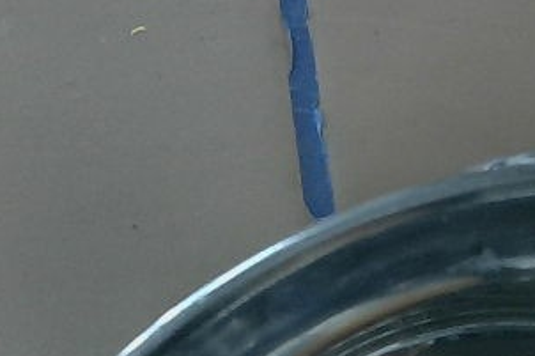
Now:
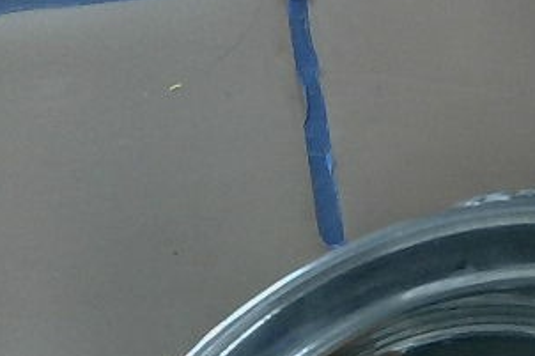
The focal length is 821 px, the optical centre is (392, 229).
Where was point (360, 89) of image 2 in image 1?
[356, 34]
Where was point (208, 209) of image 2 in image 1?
[175, 174]
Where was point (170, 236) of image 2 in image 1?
[132, 205]
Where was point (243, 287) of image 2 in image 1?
[216, 266]
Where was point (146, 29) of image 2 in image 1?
out of view
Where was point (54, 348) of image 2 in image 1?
out of view
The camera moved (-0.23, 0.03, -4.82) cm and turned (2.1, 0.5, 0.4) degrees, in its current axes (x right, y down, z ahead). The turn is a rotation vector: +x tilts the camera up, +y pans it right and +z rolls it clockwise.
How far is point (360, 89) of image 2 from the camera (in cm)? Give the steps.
Match in image 1: (356, 34)
Lens distortion: small
With the camera's turn undone = (356, 34) rotated by (-2.1, -0.5, -0.4) degrees = (348, 66)
Shift in y = 66 − 89 = -23 px
Pixels from centre = 66 − 229 = -163 px
Depth = (focal length × move down − pixels from centre × move ahead) ÷ shift = (821 × 0.03 − (-163) × (-4.82)) ÷ (-23) = (24.63 − 785.66) ÷ (-23) = -761.03 ÷ (-23) = 33.1 cm
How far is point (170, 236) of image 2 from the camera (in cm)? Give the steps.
Match in image 1: (132, 205)
Lens distortion: small
With the camera's turn undone = (132, 205) rotated by (-2.1, -0.5, -0.4) degrees = (124, 237)
Shift in x = 124 − 170 = -46 px
Pixels from centre = 124 − 392 = -268 px
Depth = (focal length × move right − pixels from centre × move ahead) ÷ shift = (821 × (-0.23) − (-268) × (-4.82)) ÷ (-46) = (-188.83 − 1291.76) ÷ (-46) = -1480.59 ÷ (-46) = 32.2 cm
